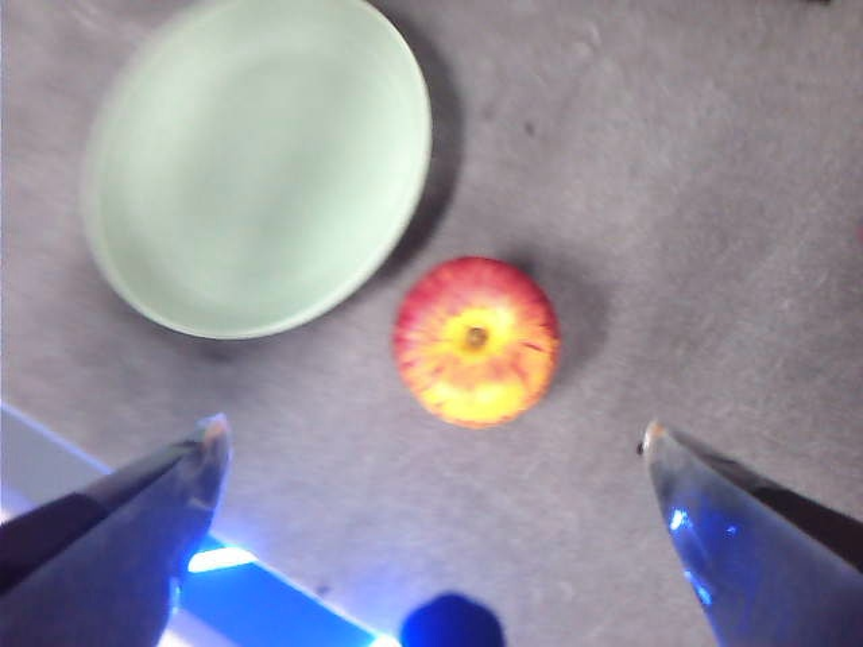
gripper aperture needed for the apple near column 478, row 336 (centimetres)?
6.3
